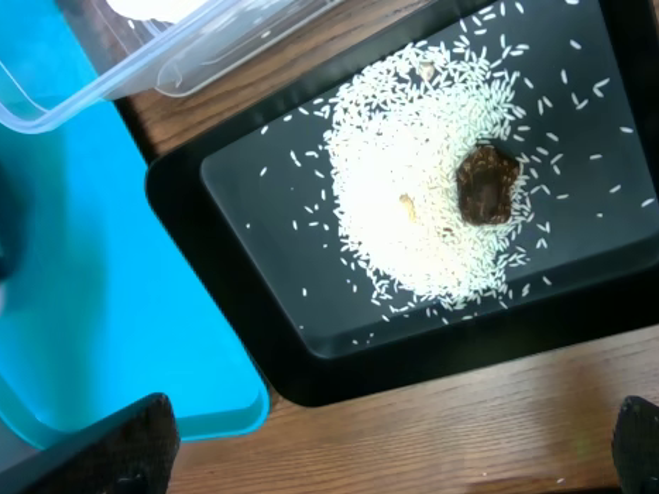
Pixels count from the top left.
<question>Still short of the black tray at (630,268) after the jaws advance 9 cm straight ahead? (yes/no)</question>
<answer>yes</answer>
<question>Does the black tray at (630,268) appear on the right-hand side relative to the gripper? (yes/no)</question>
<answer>yes</answer>
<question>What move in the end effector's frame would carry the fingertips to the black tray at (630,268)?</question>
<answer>13.7 cm right, then 4.8 cm down, then 16.7 cm forward</answer>
